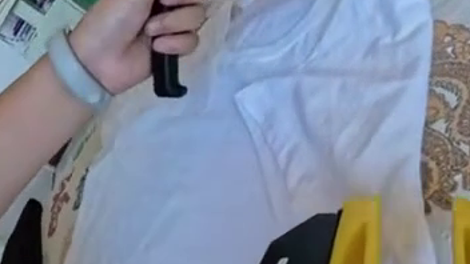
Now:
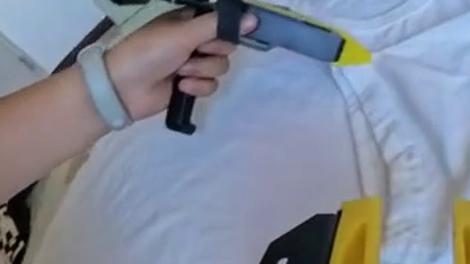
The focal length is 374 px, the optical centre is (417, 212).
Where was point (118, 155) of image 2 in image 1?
[94, 230]
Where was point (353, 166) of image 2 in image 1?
[266, 201]
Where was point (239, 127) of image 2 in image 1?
[180, 180]
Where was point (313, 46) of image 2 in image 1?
moved
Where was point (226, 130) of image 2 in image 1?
[170, 186]
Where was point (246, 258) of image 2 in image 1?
out of view
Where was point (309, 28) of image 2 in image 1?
moved
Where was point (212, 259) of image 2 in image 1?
out of view
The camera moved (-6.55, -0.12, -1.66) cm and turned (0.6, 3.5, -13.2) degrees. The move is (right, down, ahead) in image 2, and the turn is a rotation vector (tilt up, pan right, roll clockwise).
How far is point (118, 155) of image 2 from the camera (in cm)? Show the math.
In image 1: (94, 230)
Lens distortion: too large to triangulate
Depth by eye ≈ 35.5 cm
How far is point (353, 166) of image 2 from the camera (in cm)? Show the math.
In image 1: (266, 201)
Lens distortion: too large to triangulate
Depth by eye ≈ 25.9 cm
